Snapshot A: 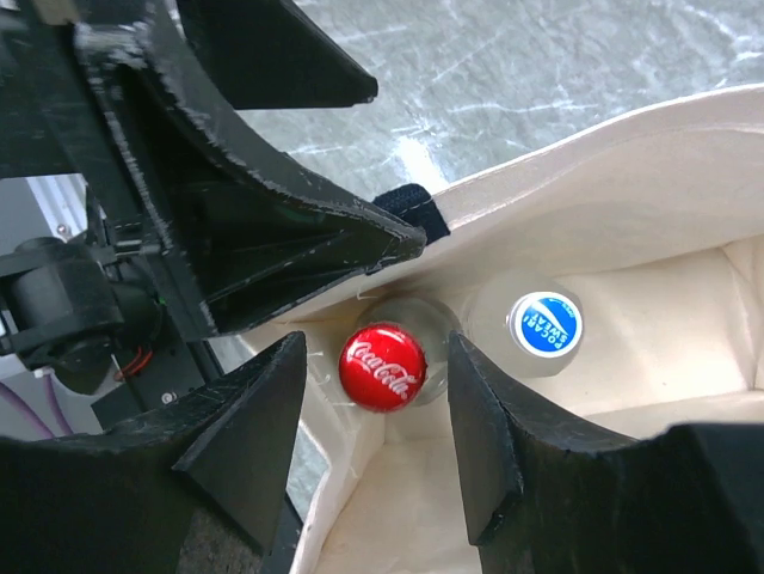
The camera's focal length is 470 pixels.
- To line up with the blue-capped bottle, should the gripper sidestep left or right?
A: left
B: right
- B: right
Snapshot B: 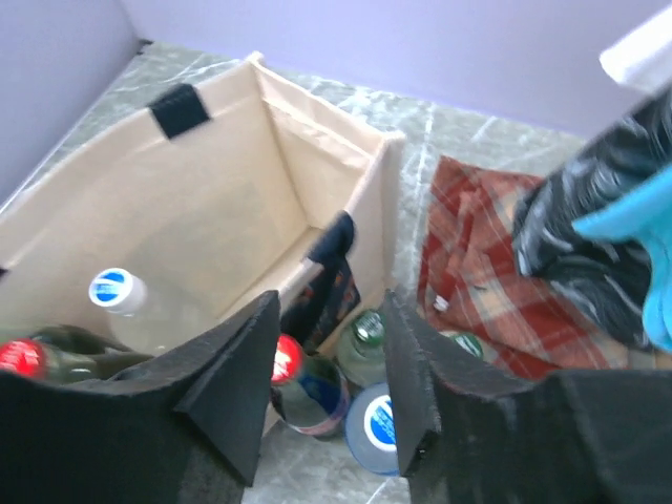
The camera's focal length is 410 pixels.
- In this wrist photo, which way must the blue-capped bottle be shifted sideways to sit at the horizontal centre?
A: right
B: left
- A: right
